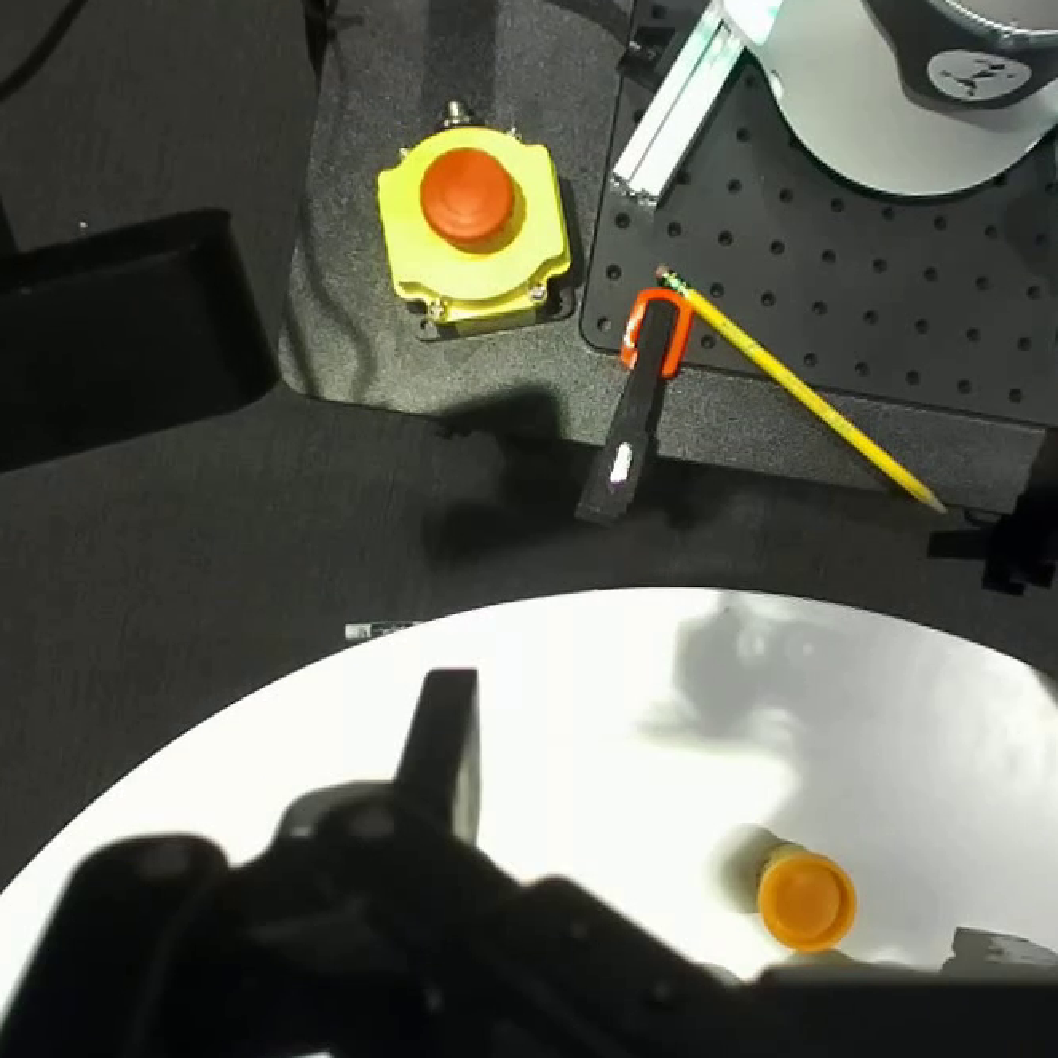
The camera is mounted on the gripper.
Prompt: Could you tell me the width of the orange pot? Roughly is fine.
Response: 52 millimetres

